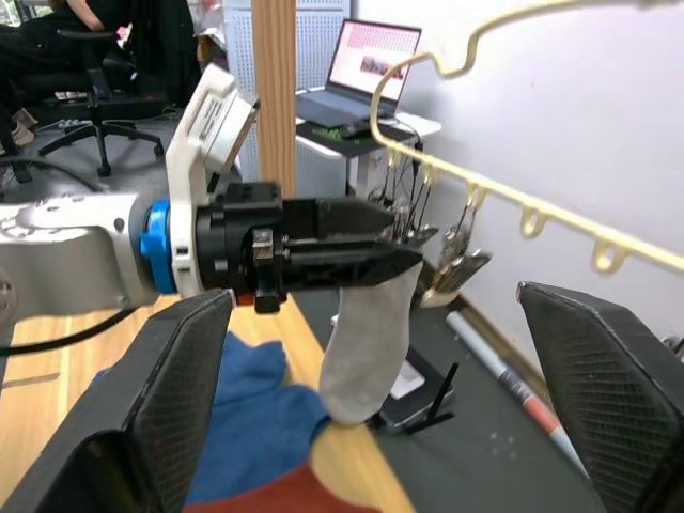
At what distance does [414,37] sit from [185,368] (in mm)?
1280

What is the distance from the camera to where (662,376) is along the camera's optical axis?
6.2 cm

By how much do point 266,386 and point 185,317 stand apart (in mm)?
336

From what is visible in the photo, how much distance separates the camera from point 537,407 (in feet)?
3.795

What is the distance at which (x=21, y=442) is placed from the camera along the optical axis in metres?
0.345

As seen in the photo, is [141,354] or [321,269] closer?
[141,354]

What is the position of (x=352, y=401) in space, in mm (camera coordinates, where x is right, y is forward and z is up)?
(8, 336, -118)

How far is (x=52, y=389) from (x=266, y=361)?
7.80 inches

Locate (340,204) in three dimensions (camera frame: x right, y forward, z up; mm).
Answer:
(-1, 224, 26)

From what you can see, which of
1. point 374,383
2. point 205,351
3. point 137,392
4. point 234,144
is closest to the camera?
point 137,392

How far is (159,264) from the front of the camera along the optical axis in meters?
0.195

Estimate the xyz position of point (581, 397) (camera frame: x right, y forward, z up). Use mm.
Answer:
(45, 78, -27)

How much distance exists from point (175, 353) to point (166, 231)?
138mm

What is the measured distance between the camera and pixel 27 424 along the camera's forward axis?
0.357m

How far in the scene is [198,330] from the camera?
0.081m

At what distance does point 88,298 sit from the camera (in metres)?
0.197

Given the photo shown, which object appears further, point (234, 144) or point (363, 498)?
point (363, 498)

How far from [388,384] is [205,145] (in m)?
0.225

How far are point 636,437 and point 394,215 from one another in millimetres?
176

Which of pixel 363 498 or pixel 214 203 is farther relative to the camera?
pixel 363 498

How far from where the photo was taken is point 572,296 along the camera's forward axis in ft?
0.292

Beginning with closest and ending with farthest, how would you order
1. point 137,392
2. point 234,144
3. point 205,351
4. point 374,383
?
point 137,392, point 205,351, point 234,144, point 374,383

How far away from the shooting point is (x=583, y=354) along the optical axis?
0.078 m
